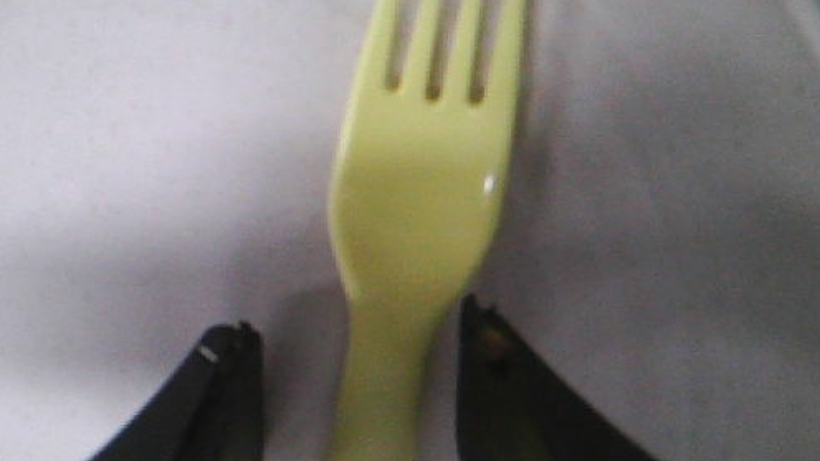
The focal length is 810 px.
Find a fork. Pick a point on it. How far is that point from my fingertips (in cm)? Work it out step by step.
Where the fingertips would meet: at (361, 382), depth ≈ 11.7 cm
Fork: at (424, 144), depth ≈ 11.7 cm
Ahead = object depth - fingertip depth = 11.7 - 11.7 = 0.0 cm
Right of the fingertips ≈ 0.9 cm
Down from the fingertips ≈ -3.4 cm
Distance = √(ahead² + right² + down²) = √(0.0² + 0.9² + (-3.4)²) = 3.5 cm
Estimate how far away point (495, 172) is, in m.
0.116
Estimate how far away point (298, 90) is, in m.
0.126
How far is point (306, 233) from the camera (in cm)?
13.0
